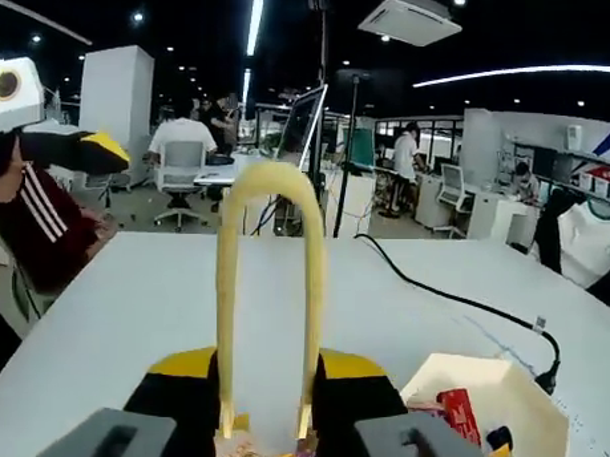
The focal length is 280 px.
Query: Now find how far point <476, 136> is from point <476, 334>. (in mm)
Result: 5698 millimeters.
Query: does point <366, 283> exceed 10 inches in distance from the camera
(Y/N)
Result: Y.
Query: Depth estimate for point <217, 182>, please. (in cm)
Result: 60.2 centimeters.
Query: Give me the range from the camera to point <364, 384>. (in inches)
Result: 3.1 inches.
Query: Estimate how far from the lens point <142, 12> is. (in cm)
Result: 249.9 centimeters.
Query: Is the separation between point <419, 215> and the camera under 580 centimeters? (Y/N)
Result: Y.
